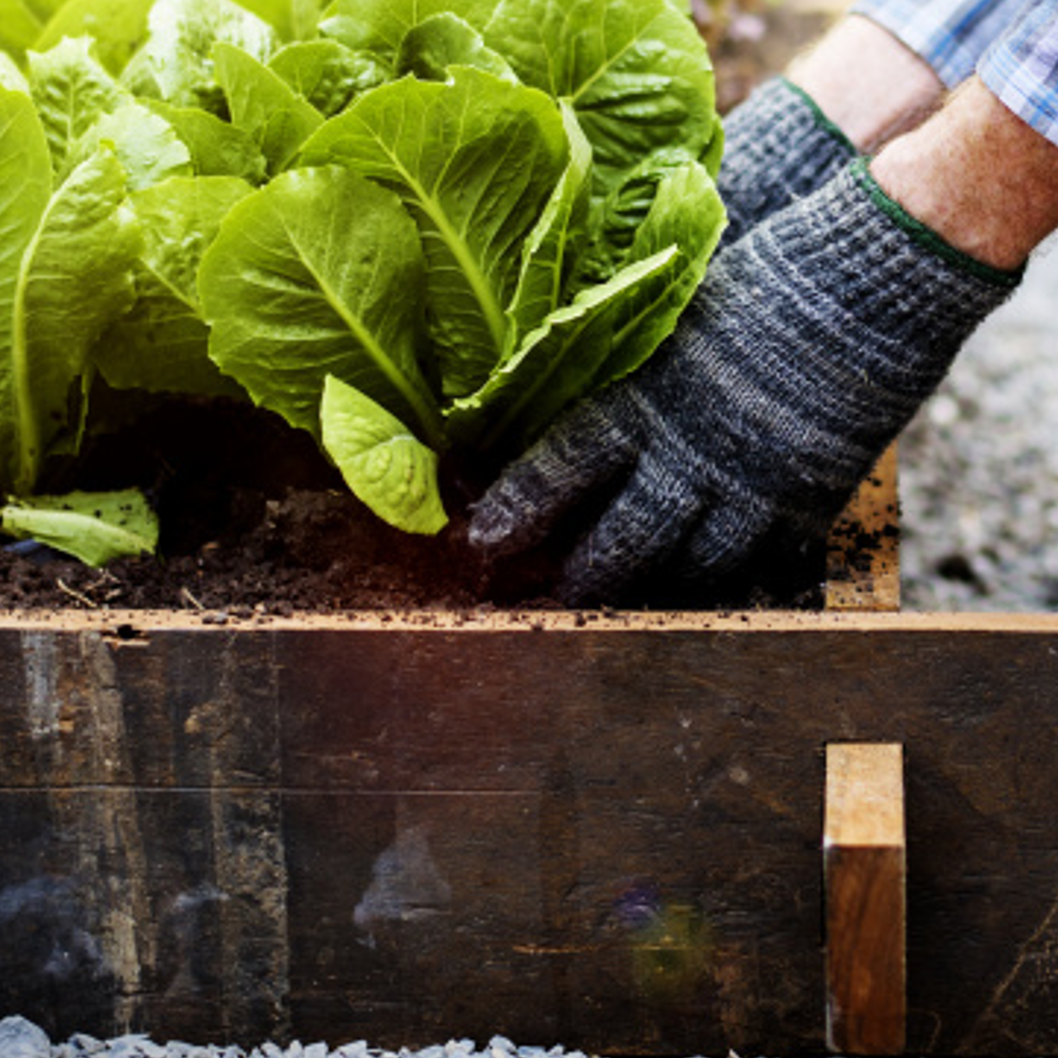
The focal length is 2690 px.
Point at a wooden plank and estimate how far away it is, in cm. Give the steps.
Pixel: (866, 898)
Opposite edges: (866, 745), (866, 1053)
Size in the image = 1053 − 745 = 308 px
True size ≈ 9.2 cm
Depth = focal length × true size / size in the image = 2690 × 9.2 / 308 = 80.4 cm
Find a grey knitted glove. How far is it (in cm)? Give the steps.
Pixel: (754, 402)
Opposite edges: (561, 584), (942, 244)
Size in the image = √((942 − 561)² + (584 − 244)²) = 511 px
True size ≈ 16.5 cm
Depth = focal length × true size / size in the image = 2690 × 16.5 / 511 = 86.9 cm
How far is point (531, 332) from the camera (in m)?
0.88
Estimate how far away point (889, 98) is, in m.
1.04
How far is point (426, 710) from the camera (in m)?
0.83
